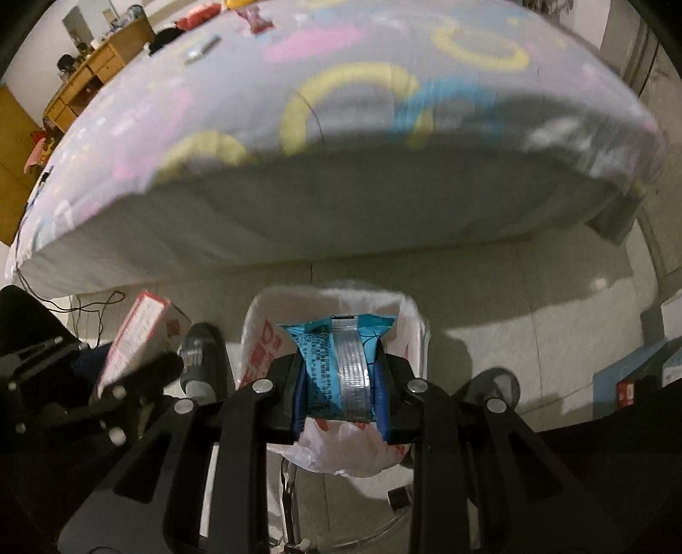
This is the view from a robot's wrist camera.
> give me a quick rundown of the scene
A black gripper is holding a blue and silver packet above a white plastic bag with red printing on a tiled floor. A bed with a grey sheet patterned in coloured rings fills the upper part, with a wooden desk or dresser behind it. A red and white box is at the left, and someone's shoes are visible on either side of the bag.
> Next, the distance between pixel (294, 82) and the blue wrapper located at (341, 362). (Unit: m) Format: JSON
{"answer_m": 0.184}
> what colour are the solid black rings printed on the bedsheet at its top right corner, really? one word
Yellow
> At what distance from the camera does the blue wrapper located at (341, 362) appear, in m? Format: JSON
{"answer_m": 0.093}
> which one is more distant pixel (234, 67) or pixel (298, 96)
Format: JSON
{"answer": "pixel (234, 67)"}
> Estimate depth: pixel (361, 437). (Unit: m) Format: JSON
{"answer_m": 0.306}
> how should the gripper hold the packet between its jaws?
Squeeze it just enough to stop it slipping, since the thin wrapper could crumple or tear.
